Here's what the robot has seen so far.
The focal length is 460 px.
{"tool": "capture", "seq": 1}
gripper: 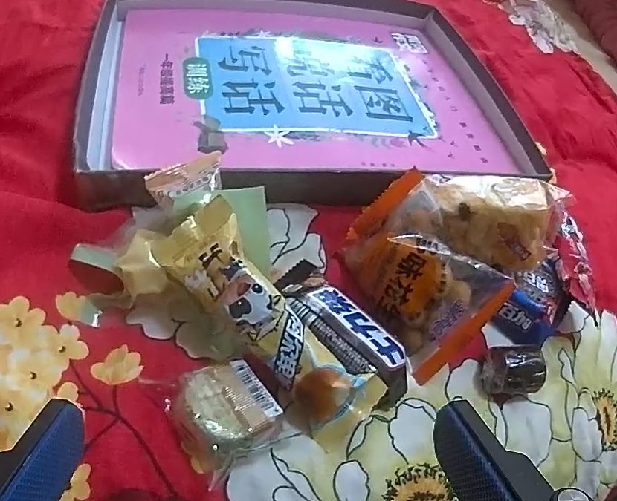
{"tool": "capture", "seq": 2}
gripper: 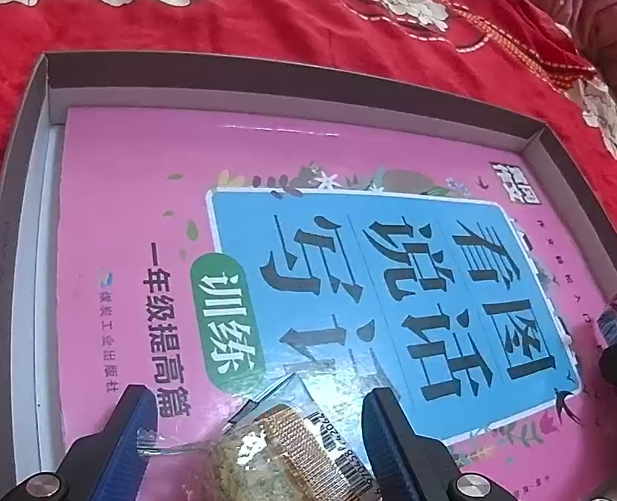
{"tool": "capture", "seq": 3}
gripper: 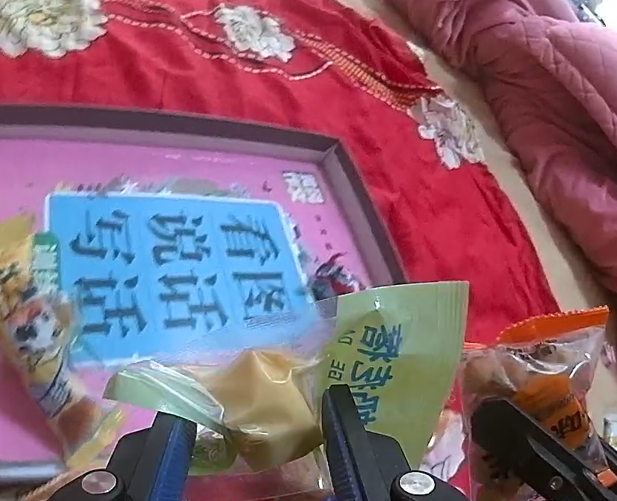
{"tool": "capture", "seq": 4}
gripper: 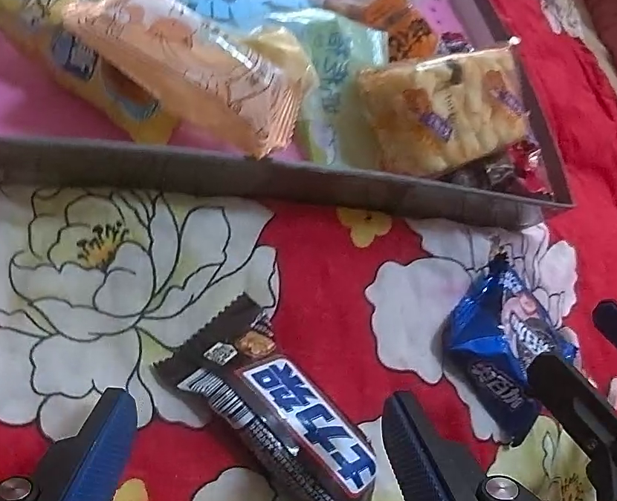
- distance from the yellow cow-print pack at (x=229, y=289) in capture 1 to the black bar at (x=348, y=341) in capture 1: 6.1 cm
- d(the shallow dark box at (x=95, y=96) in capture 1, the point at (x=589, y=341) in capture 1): 35.2 cm
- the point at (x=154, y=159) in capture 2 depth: 17.6 cm
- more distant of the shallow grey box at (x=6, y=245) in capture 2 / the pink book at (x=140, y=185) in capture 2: the pink book
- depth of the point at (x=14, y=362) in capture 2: 10.4 cm
